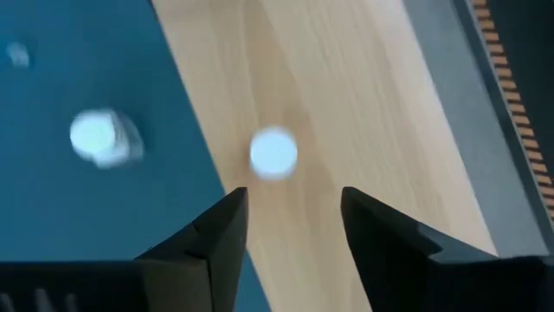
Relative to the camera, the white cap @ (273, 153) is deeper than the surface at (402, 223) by 135mm.
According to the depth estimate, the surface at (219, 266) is 65mm from the camera.
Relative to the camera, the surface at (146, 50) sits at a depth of 342mm.
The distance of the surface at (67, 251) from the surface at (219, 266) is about 351mm.
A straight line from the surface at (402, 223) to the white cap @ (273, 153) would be 141mm long.
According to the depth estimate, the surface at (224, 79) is 209mm from the camera.
